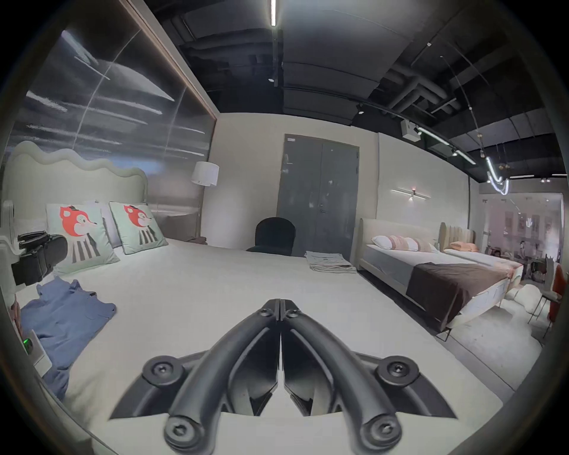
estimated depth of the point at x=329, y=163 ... 2.80m
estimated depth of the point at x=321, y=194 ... 2.85m
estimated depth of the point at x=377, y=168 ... 2.82m
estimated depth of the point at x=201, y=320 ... 0.40m
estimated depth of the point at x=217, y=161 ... 2.73m
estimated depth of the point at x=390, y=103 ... 2.35m
